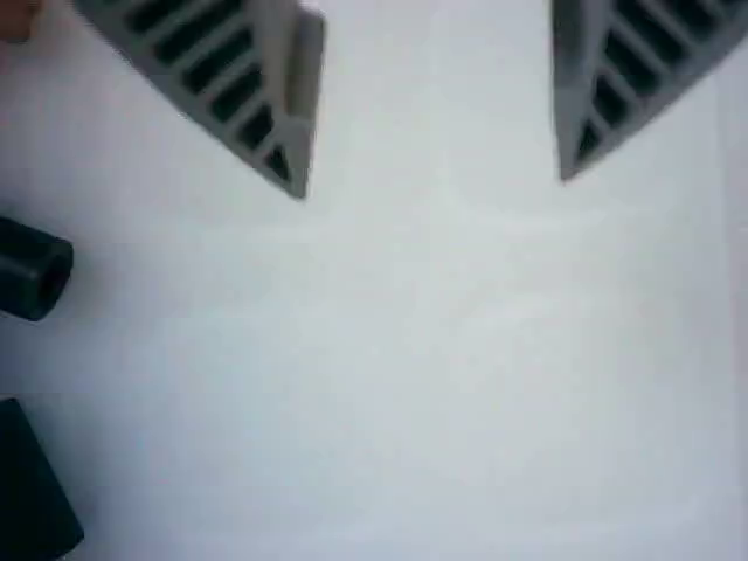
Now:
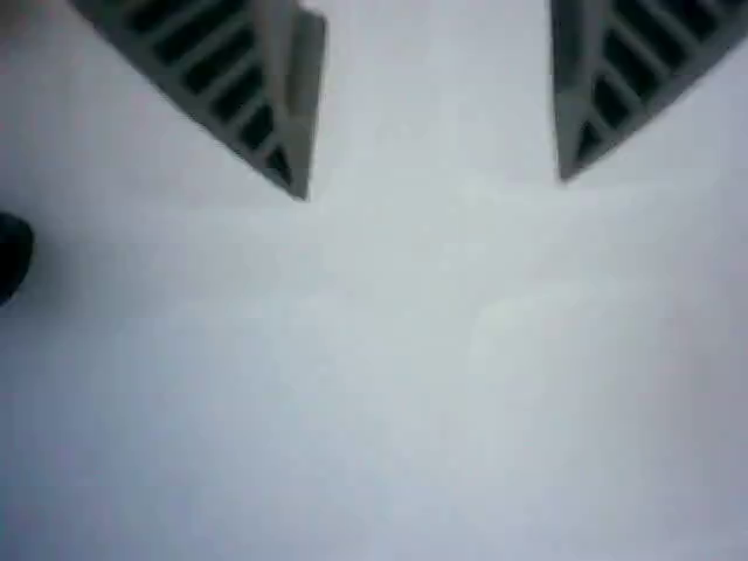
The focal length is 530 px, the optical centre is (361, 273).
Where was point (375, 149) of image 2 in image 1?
[366, 165]
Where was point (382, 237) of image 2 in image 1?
[374, 242]
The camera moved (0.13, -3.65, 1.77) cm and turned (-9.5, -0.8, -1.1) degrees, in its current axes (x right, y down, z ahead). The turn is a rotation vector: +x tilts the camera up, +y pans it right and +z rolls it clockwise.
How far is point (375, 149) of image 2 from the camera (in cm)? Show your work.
Same point in image 1: (366, 165)
Lens distortion: small
Without the rotation = (366, 165) rotated by (9.5, 0.8, 1.1) degrees = (377, 70)
Parallax in y = 70 - 149 = -79 px
Pixels from centre = 70 - 273 = -203 px
Depth = (focal length · move down - pixels from centre · move ahead) / parallax = (530 · (-3.65) - (-203) · 1.77) / (-79) = (-1934.5 - (-359.31)) / (-79) = -1575.19 / (-79) = 19.9 cm
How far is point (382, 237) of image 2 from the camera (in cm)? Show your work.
Same point in image 1: (374, 242)
Lens distortion: small
Without the rotation = (374, 242) rotated by (9.5, 0.8, 1.1) degrees = (383, 152)
Parallax in y = 152 - 237 = -85 px
Pixels from centre = 152 - 273 = -121 px
Depth = (focal length · move down - pixels from centre · move ahead) / parallax = (530 · (-3.65) - (-121) · 1.77) / (-85) = (-1934.5 - (-214.17)) / (-85) = -1720.33 / (-85) = 20.2 cm
